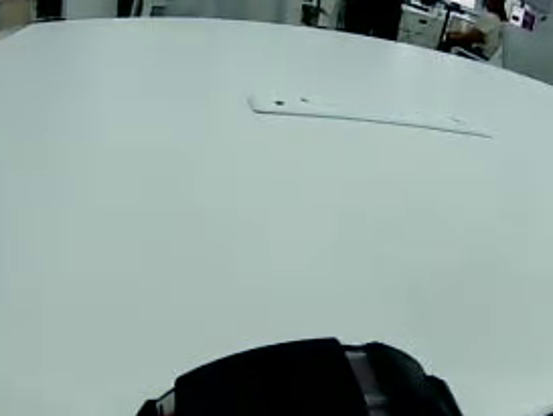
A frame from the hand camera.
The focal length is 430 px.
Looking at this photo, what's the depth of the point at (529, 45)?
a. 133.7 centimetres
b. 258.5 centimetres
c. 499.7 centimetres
a. 133.7 centimetres

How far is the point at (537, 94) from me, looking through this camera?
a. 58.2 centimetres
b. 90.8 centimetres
b. 90.8 centimetres

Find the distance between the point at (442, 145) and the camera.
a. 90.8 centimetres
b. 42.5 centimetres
b. 42.5 centimetres

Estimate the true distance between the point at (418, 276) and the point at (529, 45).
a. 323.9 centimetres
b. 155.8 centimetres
b. 155.8 centimetres

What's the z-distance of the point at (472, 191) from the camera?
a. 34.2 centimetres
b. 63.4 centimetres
a. 34.2 centimetres

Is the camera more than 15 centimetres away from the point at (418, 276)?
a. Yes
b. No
a. Yes

